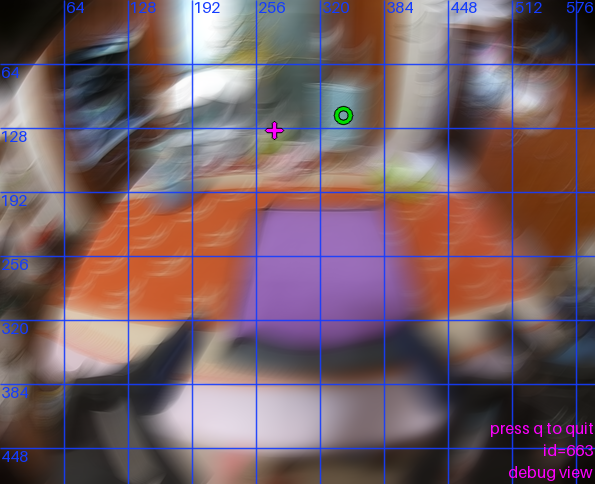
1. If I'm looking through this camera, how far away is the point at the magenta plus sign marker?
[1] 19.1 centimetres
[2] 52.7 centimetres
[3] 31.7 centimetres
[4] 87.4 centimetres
[2] 52.7 centimetres
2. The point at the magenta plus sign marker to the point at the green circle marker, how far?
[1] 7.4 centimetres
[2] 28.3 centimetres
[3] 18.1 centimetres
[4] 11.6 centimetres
[3] 18.1 centimetres
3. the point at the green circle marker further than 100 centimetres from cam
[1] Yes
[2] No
[2] No
